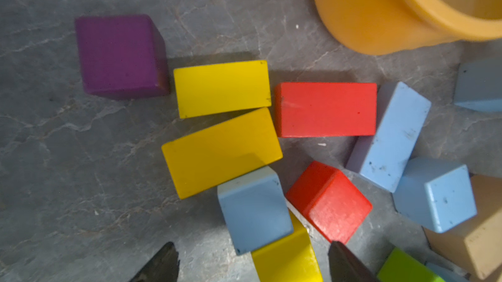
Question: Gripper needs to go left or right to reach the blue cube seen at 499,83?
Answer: Right.

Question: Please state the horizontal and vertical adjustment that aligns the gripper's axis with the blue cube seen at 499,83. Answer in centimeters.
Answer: Right 15.4 centimeters and up 5.1 centimeters.

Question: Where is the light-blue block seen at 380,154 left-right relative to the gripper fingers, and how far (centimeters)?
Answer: Right 7.8 centimeters.

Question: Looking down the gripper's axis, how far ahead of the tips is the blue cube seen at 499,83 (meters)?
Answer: 0.066 meters.

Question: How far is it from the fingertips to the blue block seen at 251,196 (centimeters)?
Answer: 2.0 centimeters.

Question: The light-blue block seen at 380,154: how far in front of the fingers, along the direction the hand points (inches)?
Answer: 1.8 inches.

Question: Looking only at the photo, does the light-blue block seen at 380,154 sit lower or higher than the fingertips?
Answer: Higher.

